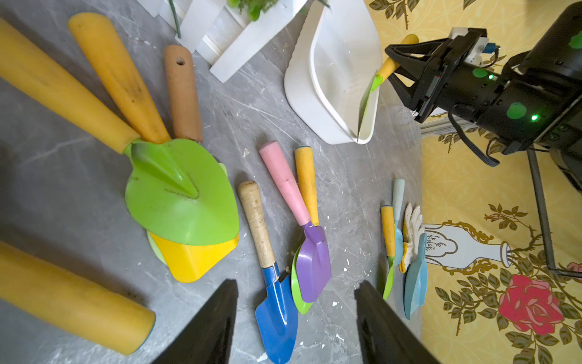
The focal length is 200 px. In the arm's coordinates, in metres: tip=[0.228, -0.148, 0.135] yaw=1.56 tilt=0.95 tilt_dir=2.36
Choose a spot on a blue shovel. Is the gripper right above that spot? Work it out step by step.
Blue shovel: pixel (276, 315)
Spot straight below the gripper: (198, 254)
Offset right in the image ≈ 0.094 m
Offset up in the image ≈ -0.076 m
Image right, in the arm's axes = (cos(yaw), sin(yaw)) = (cos(1.56), sin(1.56)) = (0.011, 1.000)
Image up, in the arm's axes = (-sin(yaw), cos(yaw)) = (-1.000, 0.011)
Move = offset right × image right + offset up × image up = 0.094 × (0.011, 1.000) + (-0.076) × (-1.000, 0.011) = (0.077, 0.093) m
New position = tip + move = (0.228, -0.148) + (0.077, 0.093) = (0.305, -0.055) m
Length of the move = √(0.077² + 0.093²) = 0.121 m
Lined up (within 0.02 m)? 0.121 ≥ 0.02, so no
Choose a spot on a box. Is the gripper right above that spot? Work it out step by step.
Box: pixel (315, 103)
Spot straight below the gripper: (198, 254)
Offset right in the image ≈ 0.121 m
Offset up in the image ≈ 0.162 m
Image right, in the arm's axes = (cos(yaw), sin(yaw)) = (cos(1.56), sin(1.56)) = (0.011, 1.000)
Image up, in the arm's axes = (-sin(yaw), cos(yaw)) = (-1.000, 0.011)
Move = offset right × image right + offset up × image up = 0.121 × (0.011, 1.000) + 0.162 × (-1.000, 0.011) = (-0.161, 0.123) m
New position = tip + move = (0.228, -0.148) + (-0.161, 0.123) = (0.067, -0.025) m
Length of the move = √((-0.161)² + 0.123²) = 0.203 m
Lined up (within 0.02 m)? 0.203 ≥ 0.02, so no
